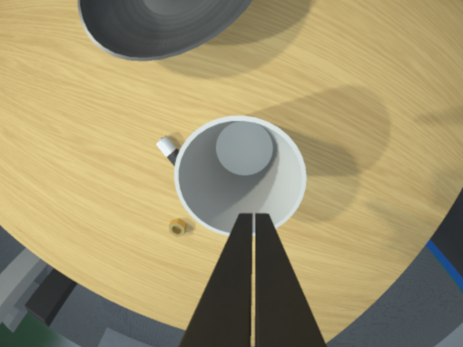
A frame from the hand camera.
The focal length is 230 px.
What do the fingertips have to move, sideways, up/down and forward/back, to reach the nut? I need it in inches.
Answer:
Left 3.8 inches / down 4.3 inches / forward 5.0 inches
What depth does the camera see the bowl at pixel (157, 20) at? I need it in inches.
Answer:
Around 7.0 inches
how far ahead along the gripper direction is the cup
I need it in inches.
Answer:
Around 5.1 inches
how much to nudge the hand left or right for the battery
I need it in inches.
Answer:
Left 3.3 inches
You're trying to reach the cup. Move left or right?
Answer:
Left
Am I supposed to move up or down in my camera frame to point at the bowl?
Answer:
Up
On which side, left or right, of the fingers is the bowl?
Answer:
Left
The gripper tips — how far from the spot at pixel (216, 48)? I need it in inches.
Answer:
Around 6.6 inches
